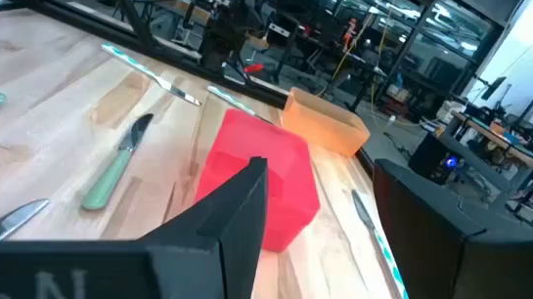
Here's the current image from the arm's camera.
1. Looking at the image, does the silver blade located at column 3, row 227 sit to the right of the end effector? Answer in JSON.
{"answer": false}
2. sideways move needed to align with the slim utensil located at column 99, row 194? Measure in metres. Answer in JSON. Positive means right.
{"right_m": -0.194}
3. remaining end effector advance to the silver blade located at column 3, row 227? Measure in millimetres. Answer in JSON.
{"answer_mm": 91}
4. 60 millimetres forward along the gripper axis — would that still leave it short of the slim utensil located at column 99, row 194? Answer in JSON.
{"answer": true}
